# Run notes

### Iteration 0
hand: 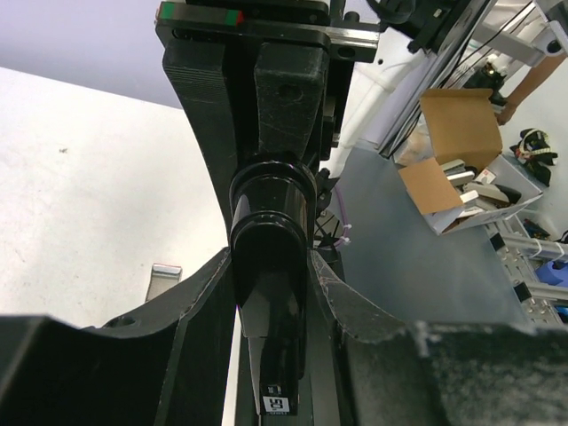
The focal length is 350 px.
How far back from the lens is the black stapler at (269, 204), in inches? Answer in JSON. {"value_in": 5.1}
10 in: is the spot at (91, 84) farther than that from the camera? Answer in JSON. {"value": true}
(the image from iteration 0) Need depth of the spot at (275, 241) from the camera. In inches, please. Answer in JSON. {"value_in": 5.0}

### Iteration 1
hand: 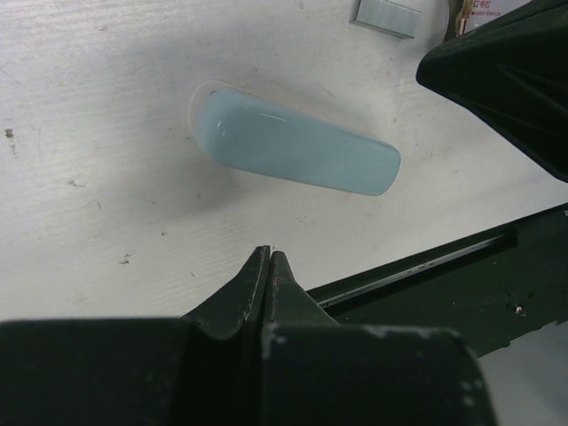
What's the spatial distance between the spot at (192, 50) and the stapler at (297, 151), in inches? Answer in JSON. {"value_in": 2.7}
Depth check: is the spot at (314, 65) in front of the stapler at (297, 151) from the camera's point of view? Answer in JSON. {"value": false}
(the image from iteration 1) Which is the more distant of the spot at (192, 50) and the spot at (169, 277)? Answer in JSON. {"value": "spot at (169, 277)"}
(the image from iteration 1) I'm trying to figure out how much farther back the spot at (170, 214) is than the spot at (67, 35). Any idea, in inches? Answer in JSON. {"value_in": 1.9}

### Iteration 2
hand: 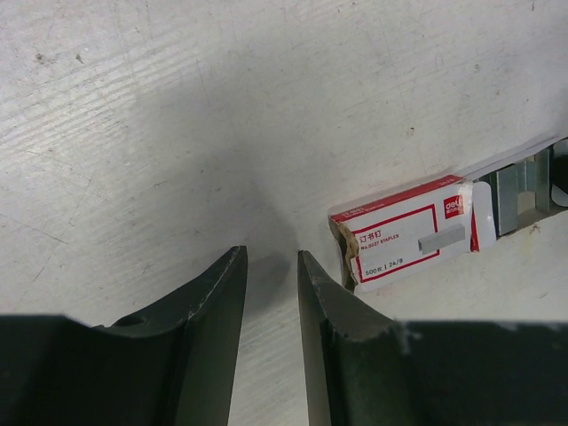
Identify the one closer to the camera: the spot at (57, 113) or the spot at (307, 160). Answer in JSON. {"value": "spot at (57, 113)"}
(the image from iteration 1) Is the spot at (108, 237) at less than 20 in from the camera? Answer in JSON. {"value": true}
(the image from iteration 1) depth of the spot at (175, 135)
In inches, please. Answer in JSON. {"value_in": 6.8}
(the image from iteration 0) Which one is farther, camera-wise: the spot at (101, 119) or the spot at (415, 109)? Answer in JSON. {"value": "spot at (415, 109)"}
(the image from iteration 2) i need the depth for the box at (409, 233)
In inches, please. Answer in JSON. {"value_in": 6.2}
